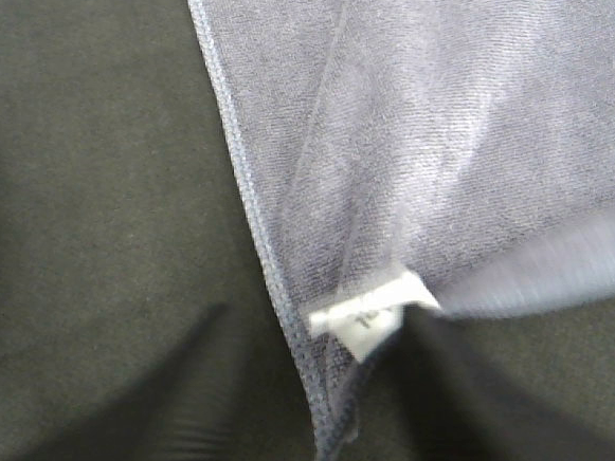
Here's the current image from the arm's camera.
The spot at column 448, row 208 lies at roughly 18 cm from the camera.
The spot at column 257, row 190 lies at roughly 19 cm from the camera.
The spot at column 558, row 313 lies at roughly 17 cm from the camera.
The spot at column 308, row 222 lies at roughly 18 cm from the camera.
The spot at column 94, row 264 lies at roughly 18 cm from the camera.
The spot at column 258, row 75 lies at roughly 21 cm from the camera.
